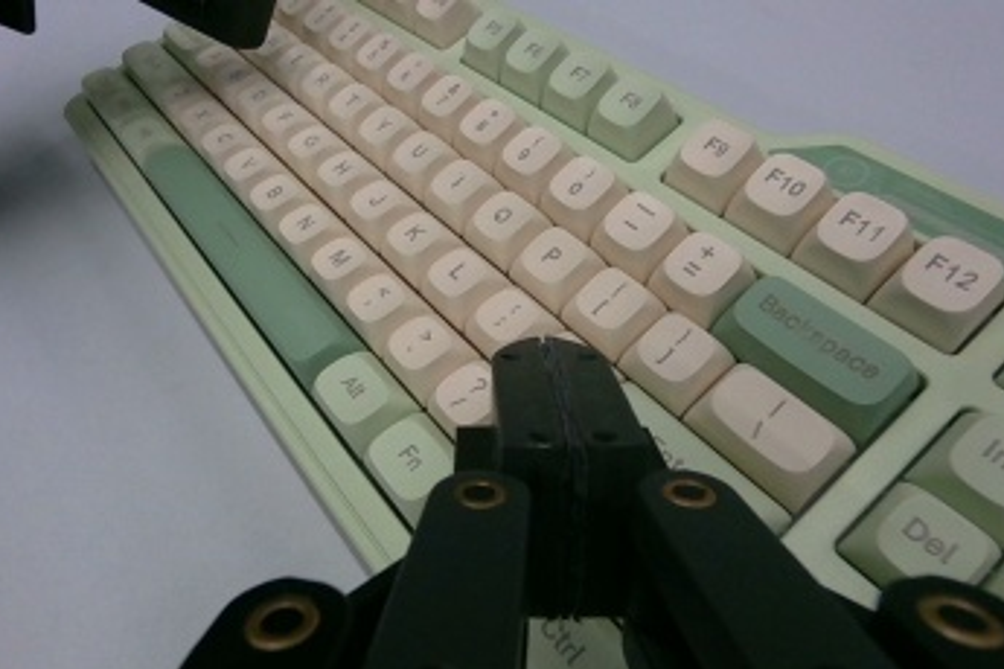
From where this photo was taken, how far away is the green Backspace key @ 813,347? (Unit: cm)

12.3 cm.

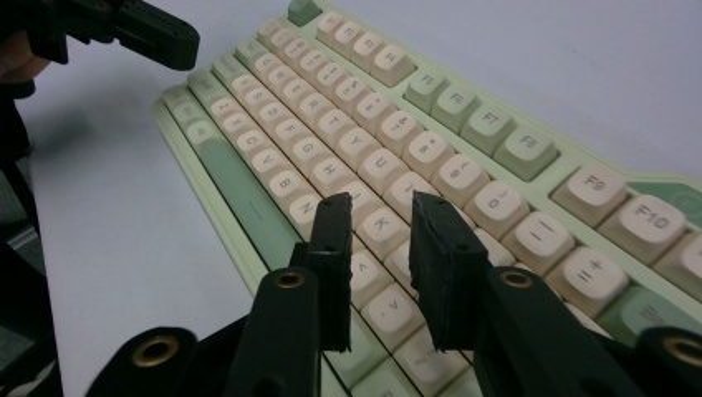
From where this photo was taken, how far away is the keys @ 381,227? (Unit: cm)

14.3 cm.

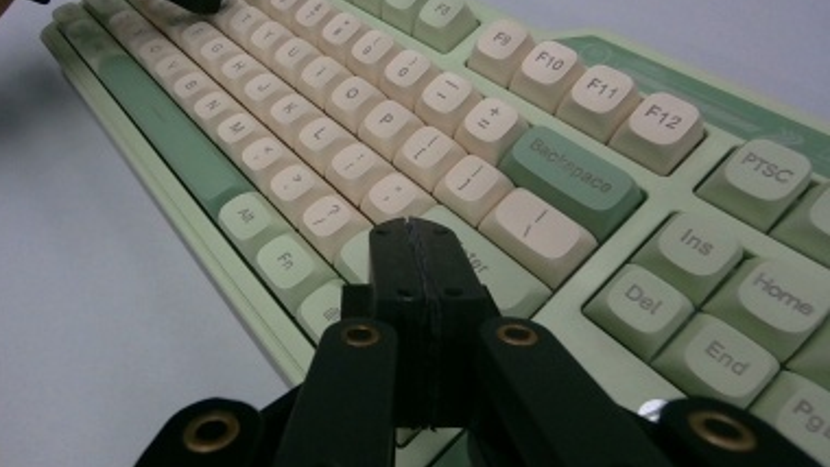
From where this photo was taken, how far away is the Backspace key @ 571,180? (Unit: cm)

13.0 cm.

